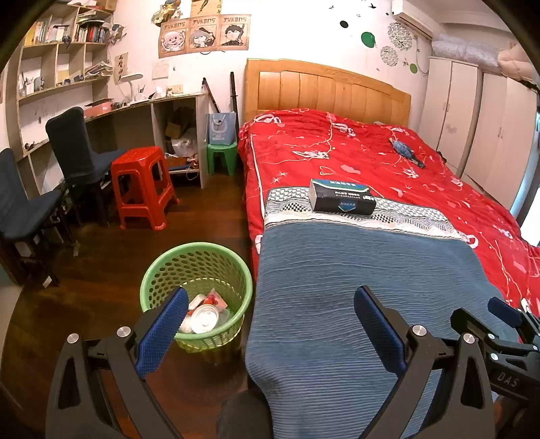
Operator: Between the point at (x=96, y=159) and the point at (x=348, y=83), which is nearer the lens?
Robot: the point at (x=96, y=159)
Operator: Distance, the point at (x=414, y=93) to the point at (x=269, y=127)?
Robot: around 195.7 cm
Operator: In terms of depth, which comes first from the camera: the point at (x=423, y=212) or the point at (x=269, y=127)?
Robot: the point at (x=423, y=212)
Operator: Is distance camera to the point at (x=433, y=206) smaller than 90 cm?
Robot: yes
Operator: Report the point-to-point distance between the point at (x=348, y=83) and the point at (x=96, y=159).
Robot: around 223.7 cm
